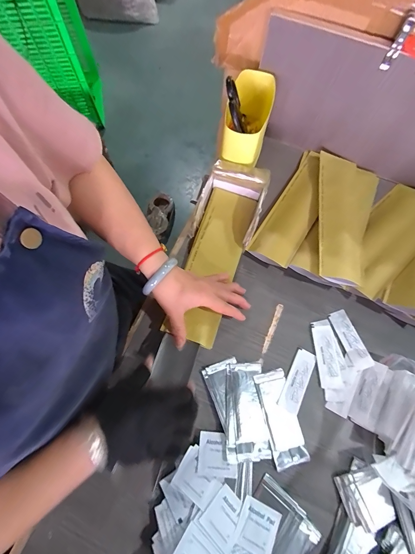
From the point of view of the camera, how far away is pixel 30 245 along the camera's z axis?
0.675 ft

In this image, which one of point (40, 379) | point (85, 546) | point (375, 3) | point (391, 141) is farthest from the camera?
point (391, 141)

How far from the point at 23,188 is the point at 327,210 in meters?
0.442

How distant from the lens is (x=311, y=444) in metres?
0.380

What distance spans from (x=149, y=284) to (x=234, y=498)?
0.981ft

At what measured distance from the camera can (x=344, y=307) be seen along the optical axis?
0.452 m

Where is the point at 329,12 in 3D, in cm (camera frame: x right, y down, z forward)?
(17.7, -38.4, 39.3)

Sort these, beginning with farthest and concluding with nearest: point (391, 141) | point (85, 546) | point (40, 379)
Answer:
point (391, 141) → point (85, 546) → point (40, 379)

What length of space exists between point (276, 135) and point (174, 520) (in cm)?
68.3

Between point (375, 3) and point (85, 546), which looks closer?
point (85, 546)

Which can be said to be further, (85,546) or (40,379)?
(85,546)

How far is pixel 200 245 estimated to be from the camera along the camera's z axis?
46.4cm

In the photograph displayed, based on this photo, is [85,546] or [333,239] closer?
[85,546]

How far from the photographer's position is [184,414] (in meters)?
0.314

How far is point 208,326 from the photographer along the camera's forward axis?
0.410 metres

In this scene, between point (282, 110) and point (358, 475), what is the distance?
61.7 centimetres

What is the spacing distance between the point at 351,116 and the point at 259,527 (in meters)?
0.631

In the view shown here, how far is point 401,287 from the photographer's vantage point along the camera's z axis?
0.428 meters

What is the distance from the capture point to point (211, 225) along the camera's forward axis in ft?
1.580

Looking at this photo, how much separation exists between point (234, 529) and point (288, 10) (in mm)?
712

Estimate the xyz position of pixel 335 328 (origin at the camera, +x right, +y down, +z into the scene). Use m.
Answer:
(0.207, 0.083, 0.437)

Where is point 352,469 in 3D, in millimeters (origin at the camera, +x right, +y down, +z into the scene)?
(199, 263, 371)

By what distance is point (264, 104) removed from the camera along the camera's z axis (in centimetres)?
50.3
